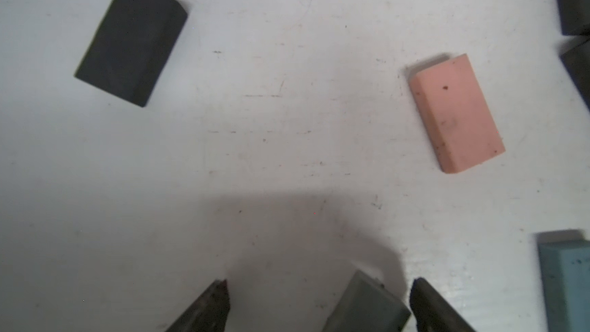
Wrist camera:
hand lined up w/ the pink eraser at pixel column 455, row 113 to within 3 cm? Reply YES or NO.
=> NO
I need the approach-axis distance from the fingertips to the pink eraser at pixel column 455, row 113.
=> 33 mm
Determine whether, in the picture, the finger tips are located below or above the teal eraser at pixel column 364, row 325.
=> above
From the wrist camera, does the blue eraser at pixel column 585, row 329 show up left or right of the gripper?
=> right
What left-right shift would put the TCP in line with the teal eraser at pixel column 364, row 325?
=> 19 mm right
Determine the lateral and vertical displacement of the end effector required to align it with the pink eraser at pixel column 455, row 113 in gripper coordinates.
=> 59 mm right, then 60 mm up
